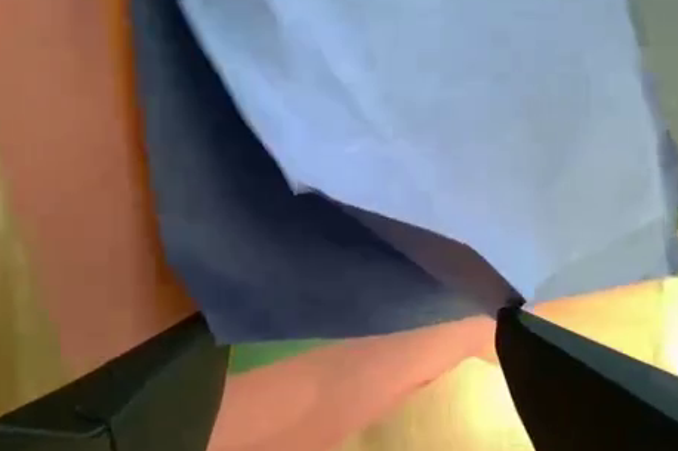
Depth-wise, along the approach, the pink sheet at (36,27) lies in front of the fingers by 0.026 meters.
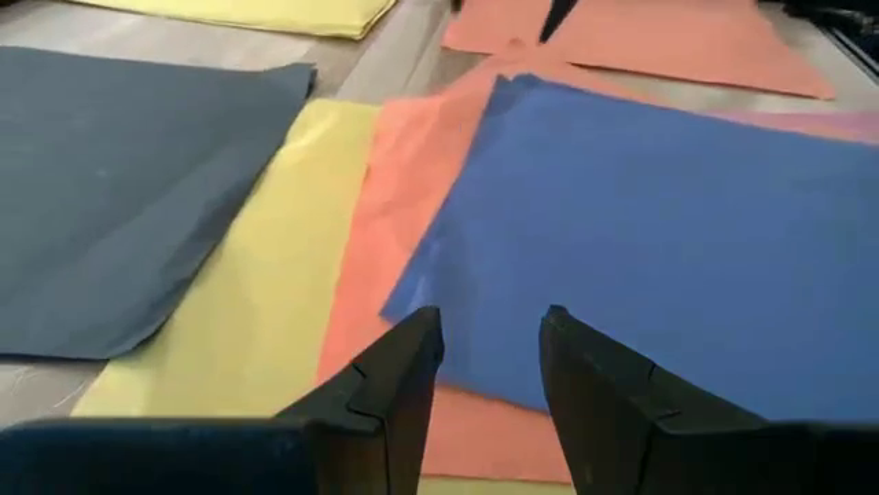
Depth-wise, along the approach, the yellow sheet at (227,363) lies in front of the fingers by 0.042 meters.
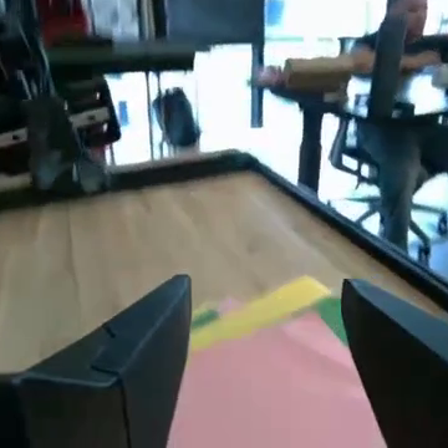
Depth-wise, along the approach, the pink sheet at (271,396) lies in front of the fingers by 0.167 meters.
